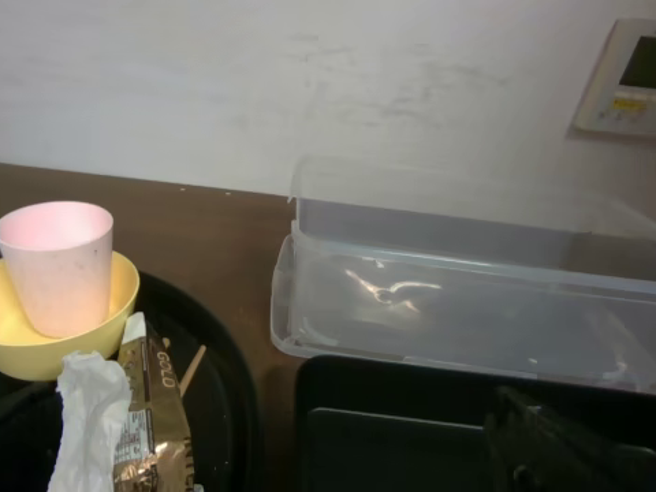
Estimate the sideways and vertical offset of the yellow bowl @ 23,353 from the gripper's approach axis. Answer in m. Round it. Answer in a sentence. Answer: The in-plane displacement from the gripper axis to the yellow bowl @ 23,353 amounts to 0.15 metres left and 0.10 metres down.
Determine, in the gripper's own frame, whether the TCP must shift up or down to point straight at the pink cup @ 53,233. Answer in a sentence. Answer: For pointing at the pink cup @ 53,233, the required vertical shift in the gripper frame is down.
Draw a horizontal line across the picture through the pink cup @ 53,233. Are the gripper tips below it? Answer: Yes.
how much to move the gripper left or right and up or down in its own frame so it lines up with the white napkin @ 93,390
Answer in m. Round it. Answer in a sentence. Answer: Aligning the claw with the white napkin @ 93,390 in the tool frame takes 0.09 metres left and 0.09 metres down.
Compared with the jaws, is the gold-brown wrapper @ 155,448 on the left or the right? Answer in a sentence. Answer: For alignment with the gold-brown wrapper @ 155,448, the direction of travel is left.
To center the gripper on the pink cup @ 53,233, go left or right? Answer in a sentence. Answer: To bring the tool in line with the pink cup @ 53,233, nudge it left.
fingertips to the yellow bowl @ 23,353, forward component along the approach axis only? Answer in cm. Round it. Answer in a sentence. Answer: The yellow bowl @ 23,353 lies ahead of the gripper tips, along the gripper axis, by 14 centimetres.
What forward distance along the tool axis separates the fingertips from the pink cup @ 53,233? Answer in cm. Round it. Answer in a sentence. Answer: The forward offset of the pink cup @ 53,233 from the gripper's fingertips along the tool axis is 23 centimetres.
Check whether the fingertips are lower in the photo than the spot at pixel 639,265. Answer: Yes.
